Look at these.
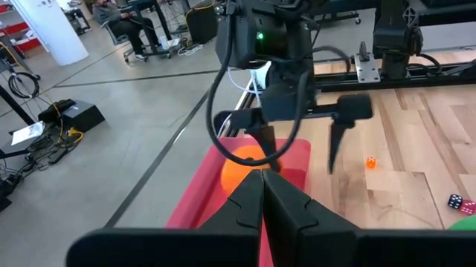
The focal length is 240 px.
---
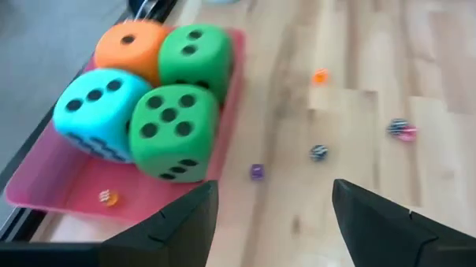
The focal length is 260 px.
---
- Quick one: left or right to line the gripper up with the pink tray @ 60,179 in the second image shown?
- Left
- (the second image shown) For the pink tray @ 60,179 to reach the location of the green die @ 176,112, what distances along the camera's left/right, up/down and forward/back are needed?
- Right: 5.8 in; up: 2.8 in; back: 1.8 in
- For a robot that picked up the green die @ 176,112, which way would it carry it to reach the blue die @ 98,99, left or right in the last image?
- Left
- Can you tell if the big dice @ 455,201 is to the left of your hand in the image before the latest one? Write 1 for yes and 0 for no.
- 0
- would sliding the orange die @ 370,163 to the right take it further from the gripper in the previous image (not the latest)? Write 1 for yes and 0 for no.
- 1
